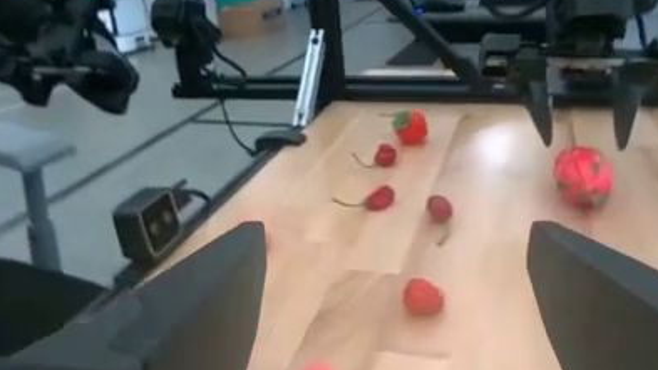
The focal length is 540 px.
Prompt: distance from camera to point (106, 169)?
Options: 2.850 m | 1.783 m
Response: 2.850 m

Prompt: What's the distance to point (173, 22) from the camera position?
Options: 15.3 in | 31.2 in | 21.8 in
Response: 31.2 in

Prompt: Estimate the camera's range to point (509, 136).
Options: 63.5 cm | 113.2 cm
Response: 63.5 cm

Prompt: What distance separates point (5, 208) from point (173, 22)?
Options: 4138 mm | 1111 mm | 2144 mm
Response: 2144 mm

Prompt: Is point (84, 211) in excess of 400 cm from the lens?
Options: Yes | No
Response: No

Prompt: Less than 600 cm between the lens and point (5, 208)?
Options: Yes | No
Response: Yes

